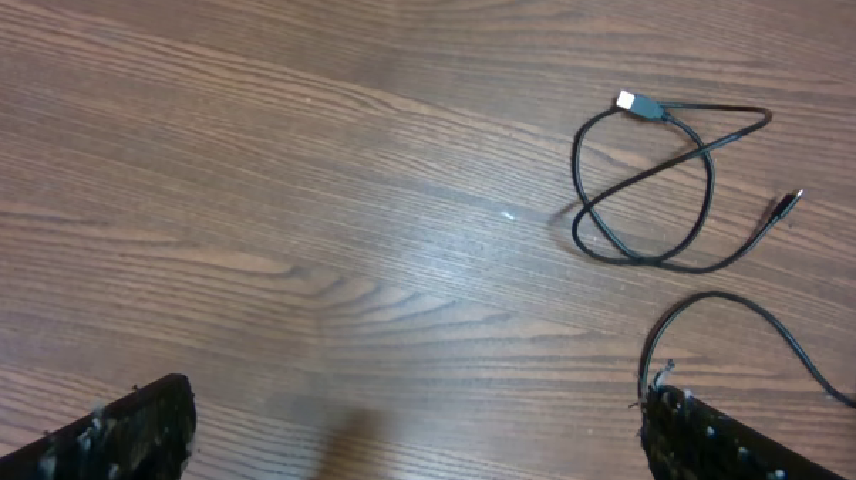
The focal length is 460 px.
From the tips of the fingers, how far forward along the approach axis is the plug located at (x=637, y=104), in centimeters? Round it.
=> Roughly 34 centimeters
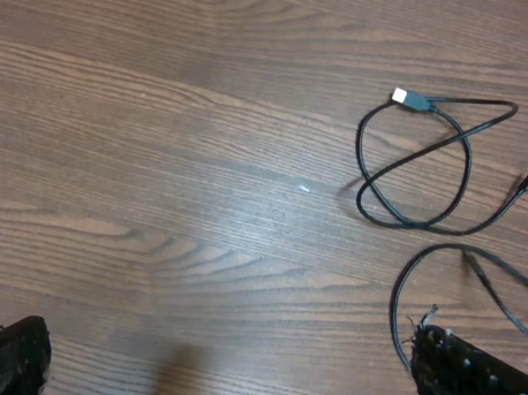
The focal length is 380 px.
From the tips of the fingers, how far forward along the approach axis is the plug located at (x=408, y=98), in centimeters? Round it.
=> Roughly 34 centimeters
